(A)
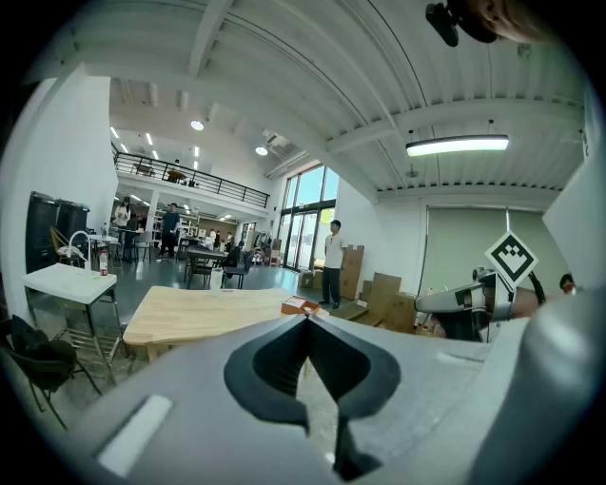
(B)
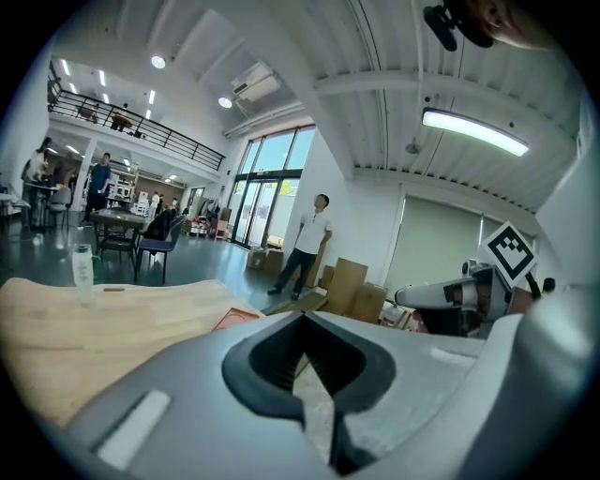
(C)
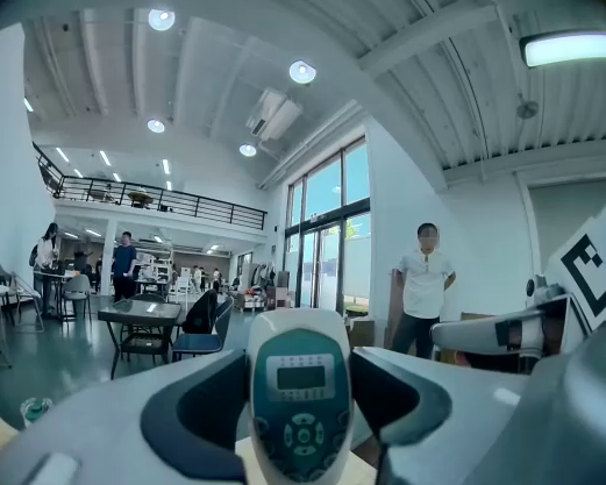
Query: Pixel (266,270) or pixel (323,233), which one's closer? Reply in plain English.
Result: Pixel (323,233) is closer.
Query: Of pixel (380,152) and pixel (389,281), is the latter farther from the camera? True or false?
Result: False
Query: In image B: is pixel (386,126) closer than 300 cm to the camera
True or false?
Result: True
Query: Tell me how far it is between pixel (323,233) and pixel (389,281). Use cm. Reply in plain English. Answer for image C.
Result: Looks like 228 cm.
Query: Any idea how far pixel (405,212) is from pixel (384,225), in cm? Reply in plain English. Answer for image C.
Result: Looks like 39 cm.
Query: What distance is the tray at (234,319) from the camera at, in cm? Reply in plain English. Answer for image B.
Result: I'd estimate 52 cm.
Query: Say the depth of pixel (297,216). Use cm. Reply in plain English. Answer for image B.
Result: I'd say 325 cm.
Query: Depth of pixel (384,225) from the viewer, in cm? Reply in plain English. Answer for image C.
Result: I'd say 277 cm.
